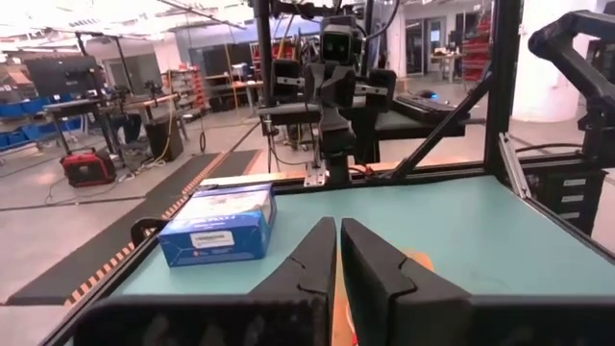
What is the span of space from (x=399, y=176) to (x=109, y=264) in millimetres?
2128

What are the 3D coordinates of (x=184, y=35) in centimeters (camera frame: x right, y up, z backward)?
(-204.5, 227.8, -499.9)

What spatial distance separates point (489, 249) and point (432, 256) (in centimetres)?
9.3

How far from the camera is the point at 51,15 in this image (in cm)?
441.2

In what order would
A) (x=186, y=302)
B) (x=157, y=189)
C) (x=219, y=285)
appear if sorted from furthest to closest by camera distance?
(x=157, y=189) → (x=219, y=285) → (x=186, y=302)

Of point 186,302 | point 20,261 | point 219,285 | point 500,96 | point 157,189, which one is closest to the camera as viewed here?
point 186,302

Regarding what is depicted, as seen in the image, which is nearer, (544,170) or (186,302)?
(186,302)

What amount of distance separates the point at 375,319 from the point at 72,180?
455.9 centimetres

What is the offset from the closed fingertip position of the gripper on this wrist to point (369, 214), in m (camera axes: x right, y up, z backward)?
(0.115, -0.063, -0.548)

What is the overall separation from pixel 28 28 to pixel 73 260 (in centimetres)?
416.4

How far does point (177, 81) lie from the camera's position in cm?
501.9

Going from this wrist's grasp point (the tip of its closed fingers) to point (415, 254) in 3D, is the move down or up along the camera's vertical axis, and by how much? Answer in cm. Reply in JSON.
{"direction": "down", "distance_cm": 11.1}

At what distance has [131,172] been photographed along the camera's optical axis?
3.85 m

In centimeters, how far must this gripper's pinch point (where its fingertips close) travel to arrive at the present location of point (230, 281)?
44.6

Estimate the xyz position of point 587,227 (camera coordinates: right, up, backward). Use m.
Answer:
(0.679, -0.126, -0.753)

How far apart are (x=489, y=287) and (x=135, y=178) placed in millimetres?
4041

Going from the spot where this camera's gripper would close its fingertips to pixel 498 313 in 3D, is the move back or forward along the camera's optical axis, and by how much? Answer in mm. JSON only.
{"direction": "back", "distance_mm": 75}

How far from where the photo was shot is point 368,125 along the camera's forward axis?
1.02 metres

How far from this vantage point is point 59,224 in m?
2.76

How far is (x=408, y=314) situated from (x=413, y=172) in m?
0.77

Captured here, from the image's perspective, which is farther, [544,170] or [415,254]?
[544,170]

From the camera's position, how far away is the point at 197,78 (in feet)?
16.85

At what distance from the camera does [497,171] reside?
722mm

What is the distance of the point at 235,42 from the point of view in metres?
5.12

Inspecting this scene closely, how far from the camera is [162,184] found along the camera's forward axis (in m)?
3.41

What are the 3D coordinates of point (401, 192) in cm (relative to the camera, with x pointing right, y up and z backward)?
(21.4, -4.0, -73.3)

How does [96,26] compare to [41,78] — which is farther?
[96,26]
